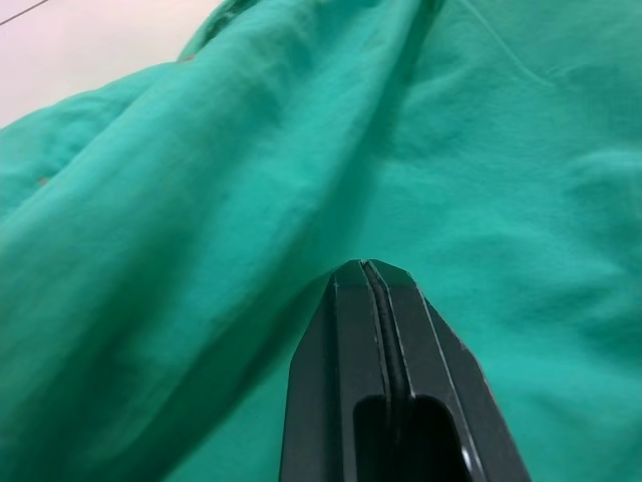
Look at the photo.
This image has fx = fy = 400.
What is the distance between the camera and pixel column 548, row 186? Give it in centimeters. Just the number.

9.7

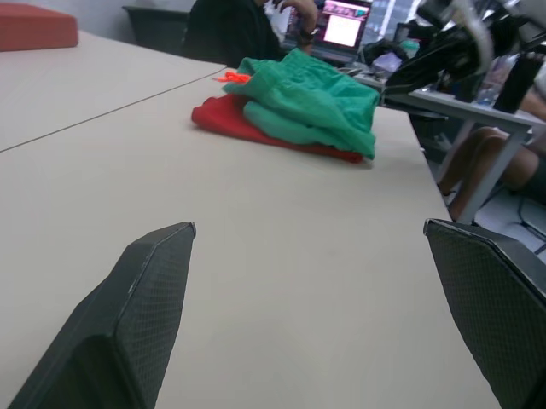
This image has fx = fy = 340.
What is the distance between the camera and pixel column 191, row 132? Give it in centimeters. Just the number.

39.0

